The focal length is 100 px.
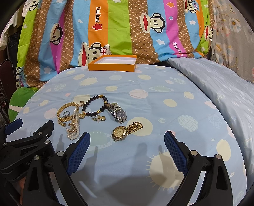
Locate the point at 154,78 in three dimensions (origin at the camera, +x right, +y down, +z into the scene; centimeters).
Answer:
(9.6, -10.0, 33.0)

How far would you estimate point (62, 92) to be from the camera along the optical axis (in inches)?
10.59

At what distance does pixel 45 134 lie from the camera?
0.310 ft

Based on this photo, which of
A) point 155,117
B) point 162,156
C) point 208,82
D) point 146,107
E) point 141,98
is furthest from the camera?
point 208,82

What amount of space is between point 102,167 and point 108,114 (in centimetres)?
10.7

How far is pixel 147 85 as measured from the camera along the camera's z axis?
292 millimetres

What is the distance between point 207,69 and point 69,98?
690mm

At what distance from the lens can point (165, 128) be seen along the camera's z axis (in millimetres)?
167

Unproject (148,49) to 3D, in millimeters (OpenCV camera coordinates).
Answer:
(133, -358, 526)

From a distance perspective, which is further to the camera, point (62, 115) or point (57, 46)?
point (57, 46)

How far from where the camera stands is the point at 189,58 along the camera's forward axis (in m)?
0.559

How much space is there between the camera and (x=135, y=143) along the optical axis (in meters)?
0.148

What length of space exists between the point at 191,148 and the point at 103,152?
5.83 inches

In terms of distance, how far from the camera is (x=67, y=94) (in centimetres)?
26.0

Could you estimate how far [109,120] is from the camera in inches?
7.28

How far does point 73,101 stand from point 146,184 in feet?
0.803

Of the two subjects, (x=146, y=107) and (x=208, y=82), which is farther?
(x=208, y=82)
